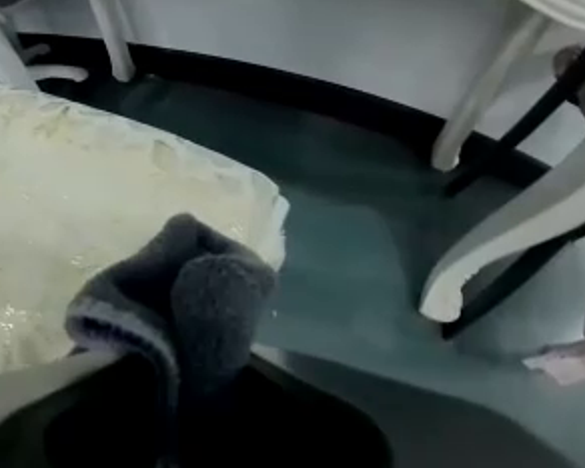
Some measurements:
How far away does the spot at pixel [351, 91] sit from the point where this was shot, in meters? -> The depth is 0.735m.
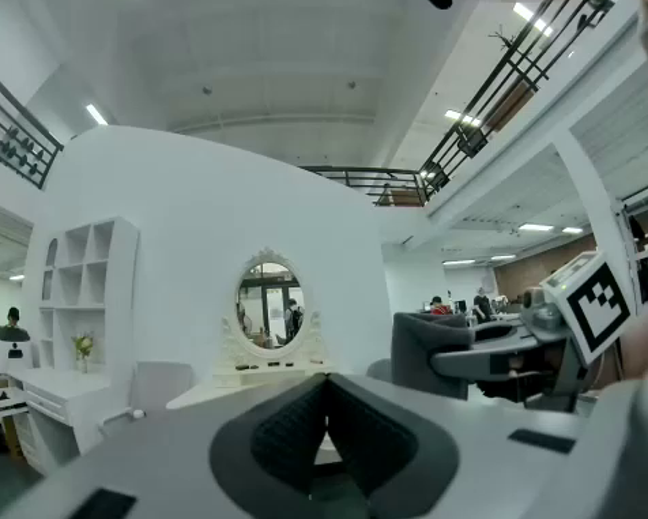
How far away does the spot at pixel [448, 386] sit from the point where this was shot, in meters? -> The depth is 0.161m.
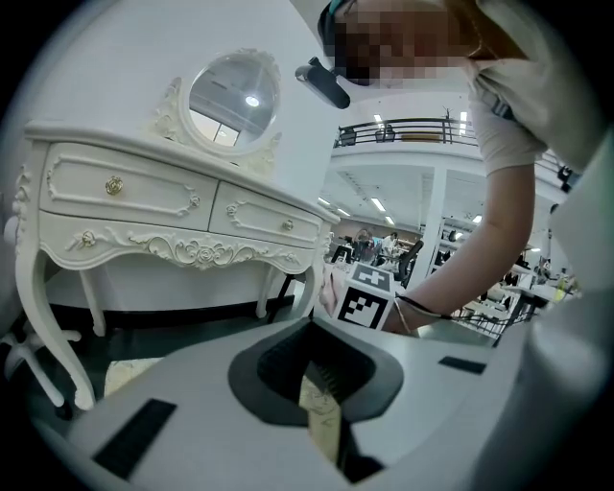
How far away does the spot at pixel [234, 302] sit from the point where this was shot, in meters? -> The depth is 0.833m.
